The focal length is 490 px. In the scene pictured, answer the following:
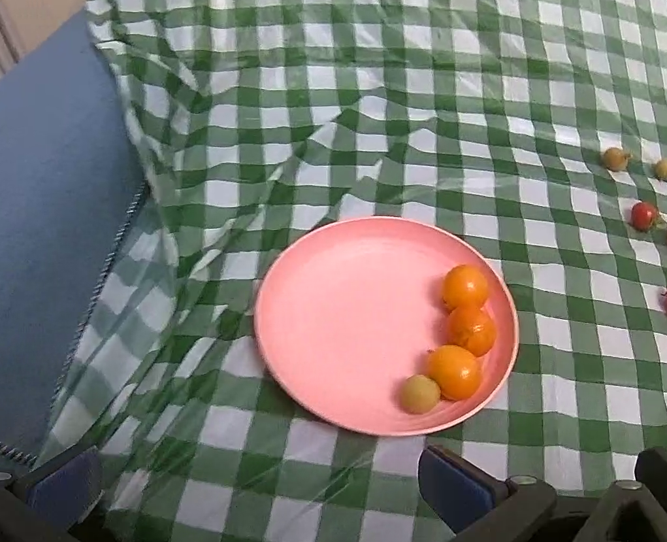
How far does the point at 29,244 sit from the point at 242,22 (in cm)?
39.8

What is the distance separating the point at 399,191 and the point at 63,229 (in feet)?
1.025

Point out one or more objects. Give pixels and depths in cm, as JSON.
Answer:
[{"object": "green-and-white checked cloth", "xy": [407, 57], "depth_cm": 56.5}]

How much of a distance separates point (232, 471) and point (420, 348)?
0.164 m

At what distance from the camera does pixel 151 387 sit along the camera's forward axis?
32.6 centimetres

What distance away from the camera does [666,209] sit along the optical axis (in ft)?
1.519

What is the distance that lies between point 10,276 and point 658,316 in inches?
20.62

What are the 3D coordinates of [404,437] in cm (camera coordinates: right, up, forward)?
(5.1, -11.2, 31.7)

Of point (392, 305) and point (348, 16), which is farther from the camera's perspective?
point (348, 16)

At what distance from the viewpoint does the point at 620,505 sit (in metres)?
0.077

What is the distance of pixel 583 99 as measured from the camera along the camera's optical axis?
52.8 cm

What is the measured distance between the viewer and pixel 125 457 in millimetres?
288

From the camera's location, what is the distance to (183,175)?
0.483 m

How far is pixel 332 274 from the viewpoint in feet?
1.311

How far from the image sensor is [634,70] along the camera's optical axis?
519 millimetres

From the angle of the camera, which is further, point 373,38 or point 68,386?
point 373,38

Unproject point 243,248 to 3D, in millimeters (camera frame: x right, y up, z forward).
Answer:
(-81, 21, 432)
